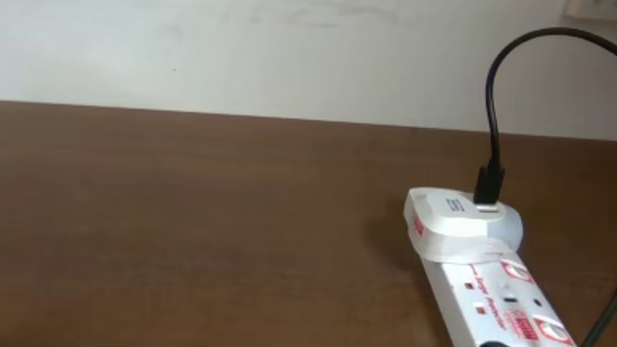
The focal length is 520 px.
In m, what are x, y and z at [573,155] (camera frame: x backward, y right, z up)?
(-0.632, 0.292, 0.020)

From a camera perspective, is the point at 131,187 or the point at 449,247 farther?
the point at 131,187

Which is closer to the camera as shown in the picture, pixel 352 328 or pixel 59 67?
pixel 352 328

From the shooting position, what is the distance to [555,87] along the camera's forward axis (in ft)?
2.125

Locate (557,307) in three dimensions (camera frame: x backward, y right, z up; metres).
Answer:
(-0.394, 0.172, -0.094)

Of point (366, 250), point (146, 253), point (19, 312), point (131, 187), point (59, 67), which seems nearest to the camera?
point (19, 312)

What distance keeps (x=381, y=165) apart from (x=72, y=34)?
1.219 feet

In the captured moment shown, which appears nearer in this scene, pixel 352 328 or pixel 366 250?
pixel 352 328

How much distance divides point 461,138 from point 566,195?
0.134 m

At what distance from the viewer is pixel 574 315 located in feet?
1.274

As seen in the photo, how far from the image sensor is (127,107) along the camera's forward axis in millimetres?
605

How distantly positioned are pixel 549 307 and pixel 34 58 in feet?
1.834

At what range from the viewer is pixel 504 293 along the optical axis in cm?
35.6

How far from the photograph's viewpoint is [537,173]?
584 mm

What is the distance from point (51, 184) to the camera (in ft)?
1.442

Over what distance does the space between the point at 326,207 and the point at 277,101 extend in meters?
0.196

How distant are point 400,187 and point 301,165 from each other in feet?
0.321

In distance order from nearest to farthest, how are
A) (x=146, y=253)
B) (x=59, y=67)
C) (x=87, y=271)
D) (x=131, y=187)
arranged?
(x=87, y=271) → (x=146, y=253) → (x=131, y=187) → (x=59, y=67)

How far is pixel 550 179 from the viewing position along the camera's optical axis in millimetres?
572

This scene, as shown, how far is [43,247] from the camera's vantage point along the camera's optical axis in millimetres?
364

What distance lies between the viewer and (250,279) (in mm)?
370

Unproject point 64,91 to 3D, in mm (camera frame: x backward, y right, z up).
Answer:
(-587, -293, 99)

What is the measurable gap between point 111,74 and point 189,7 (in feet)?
0.405
